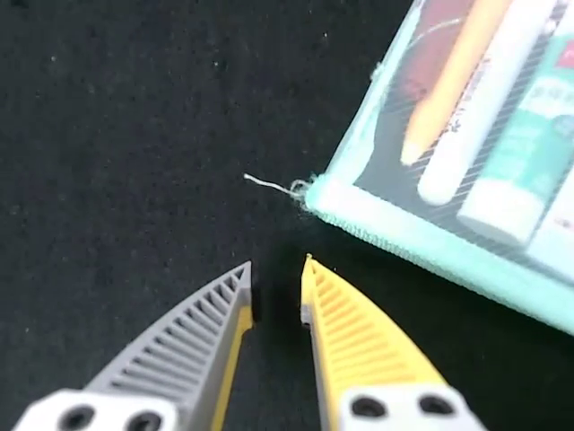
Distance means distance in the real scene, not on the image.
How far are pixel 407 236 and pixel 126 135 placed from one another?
9.6 cm

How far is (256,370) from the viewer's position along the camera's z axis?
132 mm

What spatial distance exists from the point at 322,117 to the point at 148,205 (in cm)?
6.5

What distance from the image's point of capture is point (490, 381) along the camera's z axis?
0.13 meters

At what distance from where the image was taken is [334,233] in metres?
0.13

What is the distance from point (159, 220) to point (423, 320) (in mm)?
92

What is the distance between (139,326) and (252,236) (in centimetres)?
4.7

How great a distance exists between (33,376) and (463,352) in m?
0.14

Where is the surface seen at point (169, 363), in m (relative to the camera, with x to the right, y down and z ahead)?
(-0.023, 0.032, 0.086)

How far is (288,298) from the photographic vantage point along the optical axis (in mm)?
132

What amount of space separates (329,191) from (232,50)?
64 mm

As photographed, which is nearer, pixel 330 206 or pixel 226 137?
pixel 330 206

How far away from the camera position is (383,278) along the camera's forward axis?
130mm

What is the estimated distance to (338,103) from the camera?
13.6cm

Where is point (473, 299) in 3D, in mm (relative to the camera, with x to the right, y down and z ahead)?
(61, 28, 128)

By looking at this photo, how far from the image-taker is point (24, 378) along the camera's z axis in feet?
0.45

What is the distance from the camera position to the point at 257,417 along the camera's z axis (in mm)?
130

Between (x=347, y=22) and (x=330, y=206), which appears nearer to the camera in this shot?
(x=330, y=206)

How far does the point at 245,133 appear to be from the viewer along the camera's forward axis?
0.14m

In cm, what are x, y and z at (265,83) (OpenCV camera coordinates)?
(-0.4, -4.3, 13.6)

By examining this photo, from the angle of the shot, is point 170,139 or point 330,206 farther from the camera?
point 170,139
